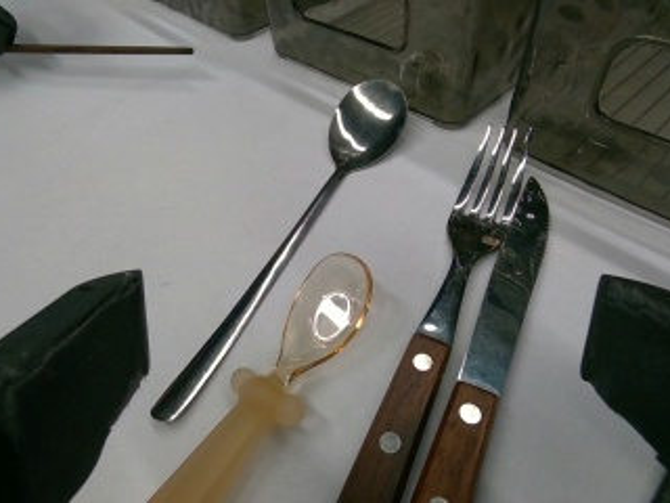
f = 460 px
The camera sees point (x=235, y=135) at a depth of 244 mm.
The distance from point (x=382, y=292) to point (x=459, y=319) is 29 mm.
Measured point to point, point (x=478, y=342) and point (x=141, y=474) are 111 mm apart.
Looking at point (x=183, y=315) and point (x=141, y=474), the camera sits closer to point (x=141, y=474).
